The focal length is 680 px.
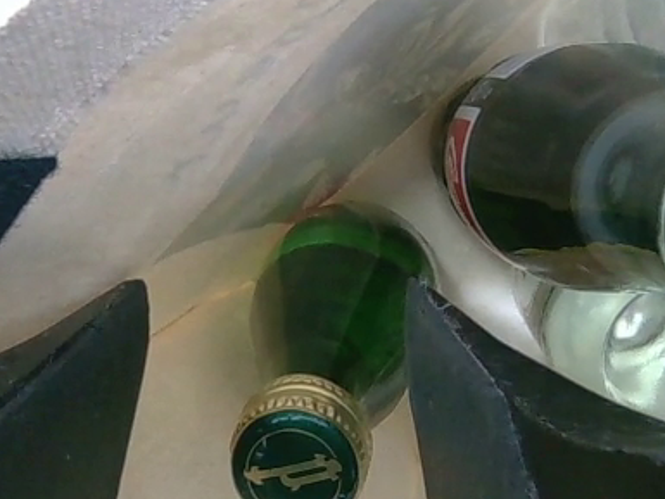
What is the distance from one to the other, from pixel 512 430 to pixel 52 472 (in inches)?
2.44

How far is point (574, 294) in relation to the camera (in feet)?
0.61

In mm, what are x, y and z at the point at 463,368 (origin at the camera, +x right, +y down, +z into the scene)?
(18, 17, 98)

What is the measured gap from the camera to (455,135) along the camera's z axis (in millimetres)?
171

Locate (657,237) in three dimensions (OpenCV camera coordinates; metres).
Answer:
(0.039, -0.002, 0.083)

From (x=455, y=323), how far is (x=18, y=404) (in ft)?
0.22

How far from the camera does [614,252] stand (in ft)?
0.33

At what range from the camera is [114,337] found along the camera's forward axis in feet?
0.40

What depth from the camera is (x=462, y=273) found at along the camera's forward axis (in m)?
0.30

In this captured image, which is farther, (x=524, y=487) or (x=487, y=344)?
(x=487, y=344)

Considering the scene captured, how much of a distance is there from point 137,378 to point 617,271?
93 mm

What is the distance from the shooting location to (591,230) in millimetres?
105

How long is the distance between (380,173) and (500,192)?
159mm

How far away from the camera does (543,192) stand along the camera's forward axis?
0.392 feet

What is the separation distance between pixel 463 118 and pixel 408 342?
0.06 m

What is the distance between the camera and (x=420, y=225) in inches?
11.85

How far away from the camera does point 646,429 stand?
7.1 centimetres

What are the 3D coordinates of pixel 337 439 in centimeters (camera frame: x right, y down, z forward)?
(0.1, 4.0, 14.6)

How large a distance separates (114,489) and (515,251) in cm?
9.1
